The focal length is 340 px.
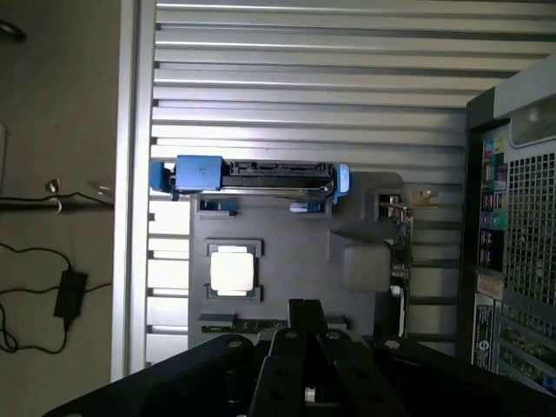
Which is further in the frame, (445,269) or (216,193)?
(445,269)

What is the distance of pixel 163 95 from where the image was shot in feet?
1.188

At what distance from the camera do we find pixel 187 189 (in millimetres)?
200

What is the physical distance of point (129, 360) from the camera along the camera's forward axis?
365mm

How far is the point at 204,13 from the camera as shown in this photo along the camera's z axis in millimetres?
363

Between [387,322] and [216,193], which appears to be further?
[387,322]

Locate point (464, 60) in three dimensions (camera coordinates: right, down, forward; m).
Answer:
(0.195, -0.159, 0.353)

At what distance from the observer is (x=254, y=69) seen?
36.0 cm

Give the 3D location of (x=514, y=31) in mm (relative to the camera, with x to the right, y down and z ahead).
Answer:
(246, -187, 350)

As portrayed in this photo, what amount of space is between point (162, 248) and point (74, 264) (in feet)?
3.451

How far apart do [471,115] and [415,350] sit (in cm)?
30.6

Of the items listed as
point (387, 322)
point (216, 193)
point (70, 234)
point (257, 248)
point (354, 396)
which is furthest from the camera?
point (70, 234)

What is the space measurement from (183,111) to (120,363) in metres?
0.275

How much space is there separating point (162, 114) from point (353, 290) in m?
0.272

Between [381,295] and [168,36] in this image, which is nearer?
[381,295]

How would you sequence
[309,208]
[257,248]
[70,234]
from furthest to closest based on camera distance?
[70,234] > [257,248] > [309,208]

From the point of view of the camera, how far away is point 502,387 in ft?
0.268

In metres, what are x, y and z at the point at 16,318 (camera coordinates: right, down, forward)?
(-0.943, 0.382, 1.220)

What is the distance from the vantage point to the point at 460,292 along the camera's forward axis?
0.338m

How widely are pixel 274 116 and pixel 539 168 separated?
0.779 ft

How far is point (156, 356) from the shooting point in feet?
1.183

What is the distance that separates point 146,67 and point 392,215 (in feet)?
0.967

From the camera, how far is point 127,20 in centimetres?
36.0
